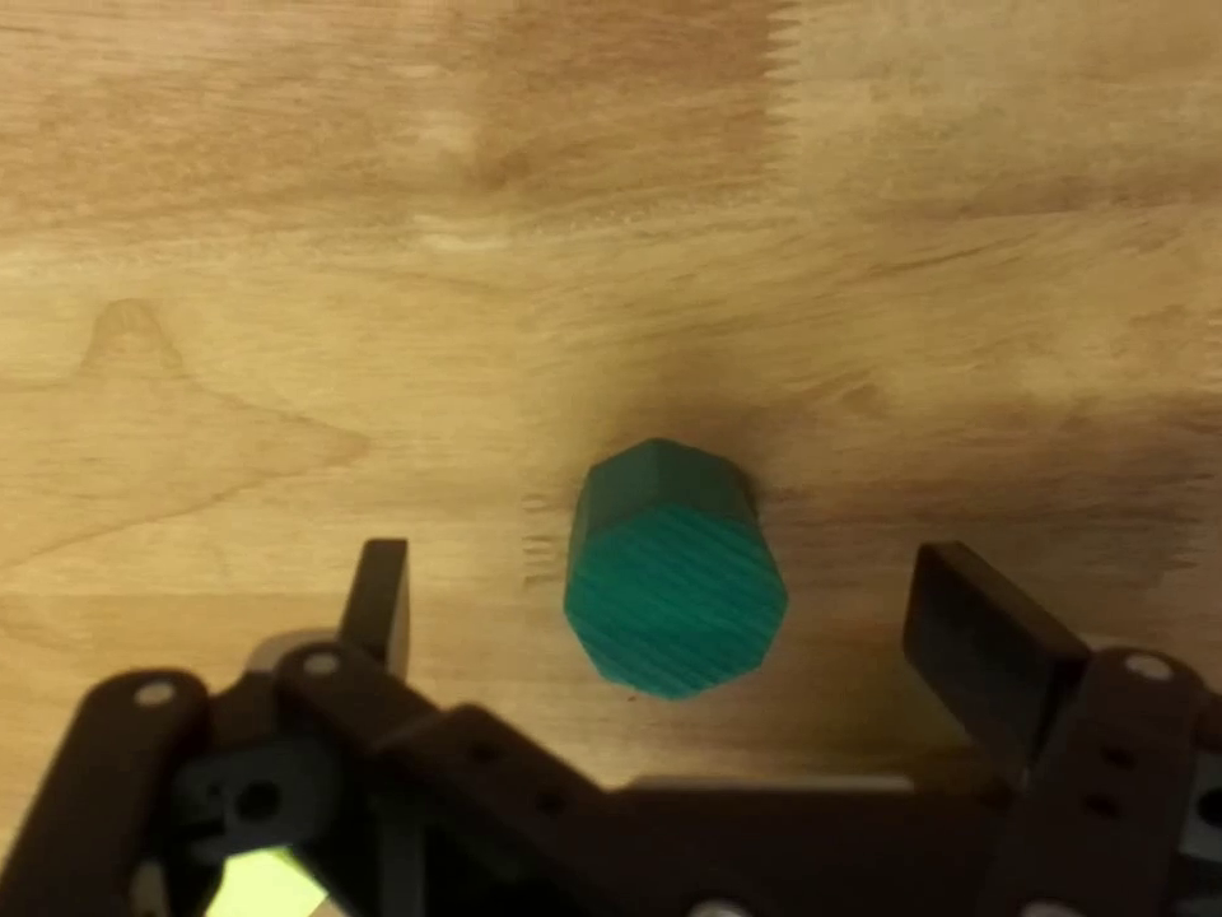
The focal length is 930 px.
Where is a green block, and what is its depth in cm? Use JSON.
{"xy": [675, 604], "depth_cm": 16.6}
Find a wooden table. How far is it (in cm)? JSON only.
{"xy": [45, 256], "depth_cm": 20.2}
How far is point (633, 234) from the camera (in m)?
0.183
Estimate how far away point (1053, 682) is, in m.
0.123
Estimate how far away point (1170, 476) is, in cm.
18.4
